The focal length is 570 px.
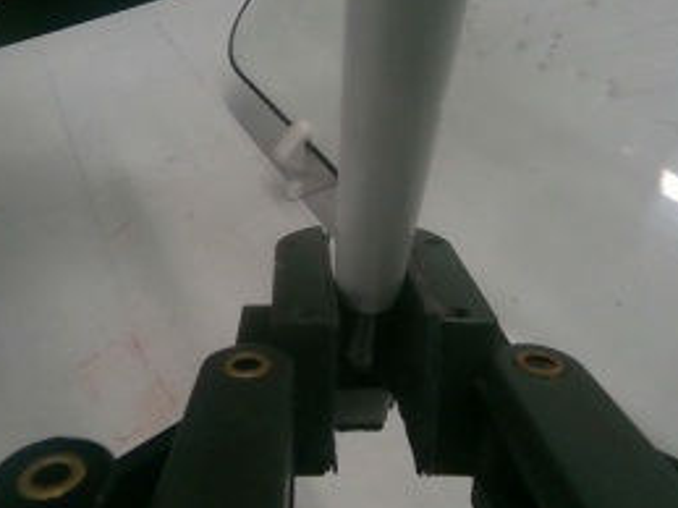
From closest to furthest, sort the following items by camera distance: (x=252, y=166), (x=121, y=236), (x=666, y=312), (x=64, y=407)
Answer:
1. (x=666, y=312)
2. (x=64, y=407)
3. (x=121, y=236)
4. (x=252, y=166)

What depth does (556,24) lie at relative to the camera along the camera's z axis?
0.192 meters

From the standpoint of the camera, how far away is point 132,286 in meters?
0.257

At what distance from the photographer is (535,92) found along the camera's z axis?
0.629 feet

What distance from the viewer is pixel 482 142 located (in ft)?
0.657

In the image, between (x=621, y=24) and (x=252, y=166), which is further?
(x=252, y=166)

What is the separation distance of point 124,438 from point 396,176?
0.588 ft

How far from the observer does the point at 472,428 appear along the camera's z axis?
0.078 metres

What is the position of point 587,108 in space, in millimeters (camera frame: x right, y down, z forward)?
(76, -45, 178)

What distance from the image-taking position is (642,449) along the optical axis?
0.058 meters

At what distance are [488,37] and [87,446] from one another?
7.82 inches

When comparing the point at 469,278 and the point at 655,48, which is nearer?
the point at 469,278

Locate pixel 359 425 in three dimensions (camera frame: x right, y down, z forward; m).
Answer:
(0.003, 0.029, 0.098)

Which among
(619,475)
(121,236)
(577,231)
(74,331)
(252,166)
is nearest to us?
(619,475)

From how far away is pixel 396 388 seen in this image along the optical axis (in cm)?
9.1

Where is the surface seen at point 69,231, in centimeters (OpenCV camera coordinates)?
(-14.1, -1.2, 29.0)

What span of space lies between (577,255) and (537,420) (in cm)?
11.9

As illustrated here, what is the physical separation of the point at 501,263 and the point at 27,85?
1.259 ft

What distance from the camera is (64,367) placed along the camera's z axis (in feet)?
0.755

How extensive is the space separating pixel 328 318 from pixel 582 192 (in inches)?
4.84

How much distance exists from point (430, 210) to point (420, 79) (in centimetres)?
15.2

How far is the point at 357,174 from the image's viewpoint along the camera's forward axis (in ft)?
0.231

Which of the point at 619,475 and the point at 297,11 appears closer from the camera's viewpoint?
the point at 619,475
